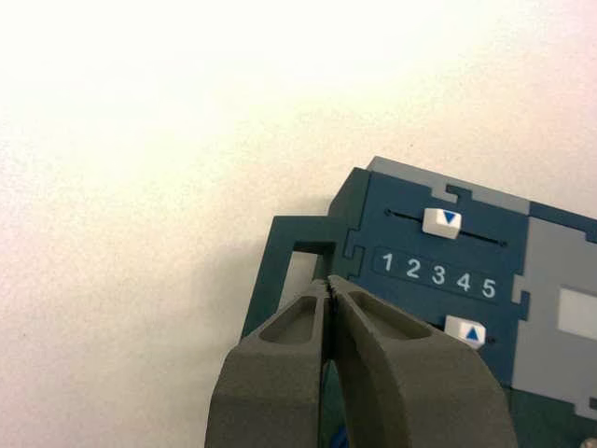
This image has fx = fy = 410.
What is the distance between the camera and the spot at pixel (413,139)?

approx. 0.34 meters

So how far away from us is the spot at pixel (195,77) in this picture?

approx. 0.33 meters

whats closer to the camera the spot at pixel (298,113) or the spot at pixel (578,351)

the spot at pixel (578,351)

